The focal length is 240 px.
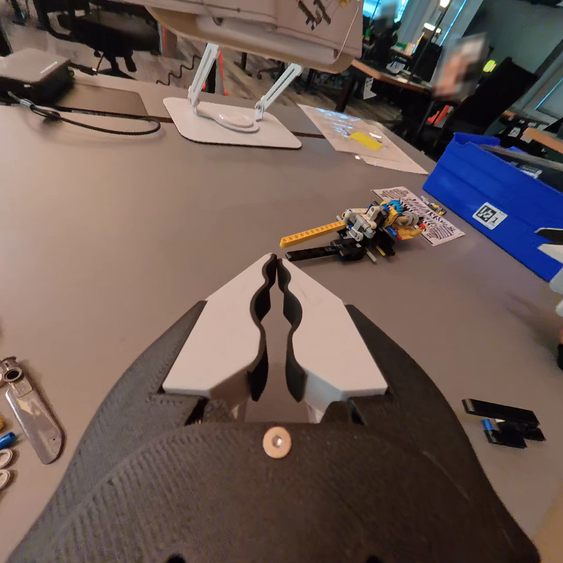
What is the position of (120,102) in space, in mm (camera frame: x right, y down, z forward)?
(-261, -289, 381)

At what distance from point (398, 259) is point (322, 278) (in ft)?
0.422

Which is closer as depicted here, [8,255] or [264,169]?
[8,255]

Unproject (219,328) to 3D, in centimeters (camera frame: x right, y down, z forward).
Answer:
(-2.2, 1.7, 8.4)

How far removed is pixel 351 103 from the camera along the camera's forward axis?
414.3cm

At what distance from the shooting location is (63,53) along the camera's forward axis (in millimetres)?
2198

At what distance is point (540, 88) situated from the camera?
4.741 metres

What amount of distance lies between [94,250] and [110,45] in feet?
7.387

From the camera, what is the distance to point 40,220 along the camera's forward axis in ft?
0.666

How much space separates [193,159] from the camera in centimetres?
33.1

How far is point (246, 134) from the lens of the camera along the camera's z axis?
42.4 cm

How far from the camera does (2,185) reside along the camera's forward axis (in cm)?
21.5

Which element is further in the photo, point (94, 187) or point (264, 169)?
point (264, 169)

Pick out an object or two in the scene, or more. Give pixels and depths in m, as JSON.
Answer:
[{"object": "blue bin", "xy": [493, 195], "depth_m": 0.398}, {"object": "partly built lego model", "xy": [365, 231], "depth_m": 0.275}, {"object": "grey table", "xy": [152, 213], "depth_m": 0.244}]

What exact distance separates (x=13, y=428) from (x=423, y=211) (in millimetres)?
537

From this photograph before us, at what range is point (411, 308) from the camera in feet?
0.844

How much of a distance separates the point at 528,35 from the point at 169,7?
6704mm
